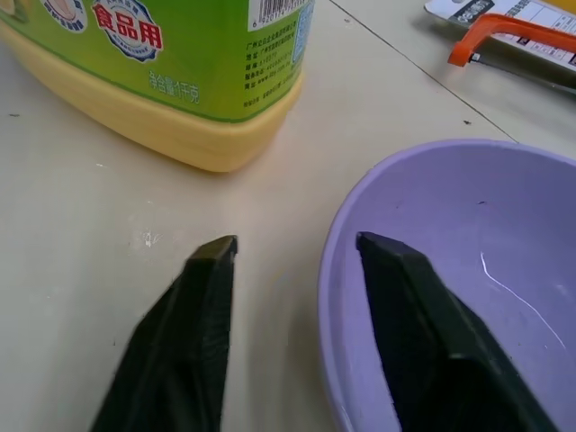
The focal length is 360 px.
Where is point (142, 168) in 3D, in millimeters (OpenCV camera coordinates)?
(-68, -23, 171)

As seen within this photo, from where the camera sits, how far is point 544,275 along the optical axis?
0.492ft

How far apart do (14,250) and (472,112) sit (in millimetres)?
258

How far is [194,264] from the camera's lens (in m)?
0.08

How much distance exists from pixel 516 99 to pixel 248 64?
0.668 ft

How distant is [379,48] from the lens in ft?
0.82

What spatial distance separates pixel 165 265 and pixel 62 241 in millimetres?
46

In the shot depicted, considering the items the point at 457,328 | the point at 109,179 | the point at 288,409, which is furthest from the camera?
the point at 109,179

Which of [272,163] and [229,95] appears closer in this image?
[229,95]

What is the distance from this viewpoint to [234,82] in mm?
125

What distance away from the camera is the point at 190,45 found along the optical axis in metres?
0.12

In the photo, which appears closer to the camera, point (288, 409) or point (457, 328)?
point (457, 328)

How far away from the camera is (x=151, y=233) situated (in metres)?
0.16

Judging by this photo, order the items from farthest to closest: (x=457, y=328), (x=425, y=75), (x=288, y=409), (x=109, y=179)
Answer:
(x=425, y=75) → (x=109, y=179) → (x=288, y=409) → (x=457, y=328)

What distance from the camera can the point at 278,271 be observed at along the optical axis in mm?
150

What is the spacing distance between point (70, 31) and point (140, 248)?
0.289 feet

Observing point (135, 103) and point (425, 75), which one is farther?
point (425, 75)

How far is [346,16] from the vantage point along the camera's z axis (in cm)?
26.7

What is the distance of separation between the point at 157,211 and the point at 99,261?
0.104 ft

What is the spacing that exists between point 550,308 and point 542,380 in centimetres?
3.0

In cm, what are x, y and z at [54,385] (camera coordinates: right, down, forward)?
(-8.0, 5.9, 12.2)

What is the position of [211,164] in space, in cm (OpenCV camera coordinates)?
(-3.2, -2.3, 15.7)

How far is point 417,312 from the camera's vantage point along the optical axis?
2.57 inches
